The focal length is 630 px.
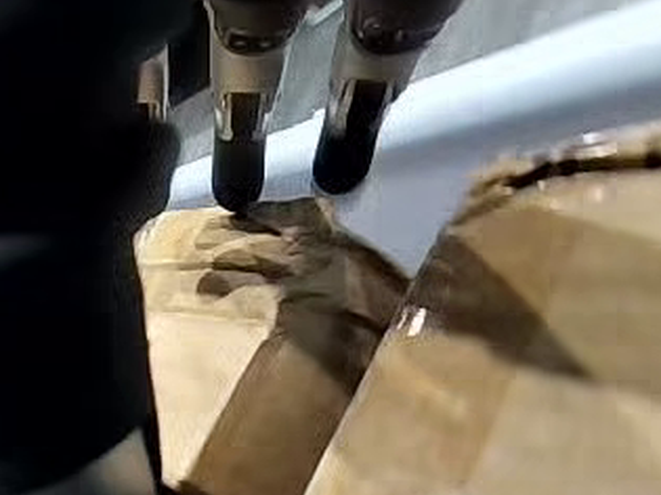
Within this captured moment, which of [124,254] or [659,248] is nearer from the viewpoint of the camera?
[124,254]

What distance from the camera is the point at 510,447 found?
0.084m

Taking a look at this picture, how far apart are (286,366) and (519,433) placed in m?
0.052

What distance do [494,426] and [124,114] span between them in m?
0.060

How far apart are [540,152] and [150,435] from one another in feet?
0.245

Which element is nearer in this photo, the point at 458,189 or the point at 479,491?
the point at 479,491

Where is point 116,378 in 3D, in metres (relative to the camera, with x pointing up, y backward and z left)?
(-0.014, -0.063, 0.022)

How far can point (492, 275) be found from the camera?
9.8 centimetres

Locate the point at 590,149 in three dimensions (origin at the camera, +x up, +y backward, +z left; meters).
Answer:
(0.014, -0.103, -0.036)

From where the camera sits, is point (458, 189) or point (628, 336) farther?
point (458, 189)

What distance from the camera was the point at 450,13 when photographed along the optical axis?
0.103m

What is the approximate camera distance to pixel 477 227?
0.105 m

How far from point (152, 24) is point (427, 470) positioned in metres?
0.066

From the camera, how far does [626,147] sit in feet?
0.327

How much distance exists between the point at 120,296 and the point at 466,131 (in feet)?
0.260

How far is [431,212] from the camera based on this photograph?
13.5 cm

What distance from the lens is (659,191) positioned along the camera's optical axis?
0.298 feet

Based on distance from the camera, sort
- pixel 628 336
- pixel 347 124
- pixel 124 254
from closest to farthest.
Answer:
pixel 124 254 → pixel 628 336 → pixel 347 124

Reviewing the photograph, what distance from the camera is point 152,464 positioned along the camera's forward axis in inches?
2.97

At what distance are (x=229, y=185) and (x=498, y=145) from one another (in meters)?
0.058

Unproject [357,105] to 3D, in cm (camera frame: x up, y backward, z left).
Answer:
(2.6, -12.4, -0.4)

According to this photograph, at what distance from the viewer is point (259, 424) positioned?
4.62 inches

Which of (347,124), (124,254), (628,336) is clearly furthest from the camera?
(347,124)
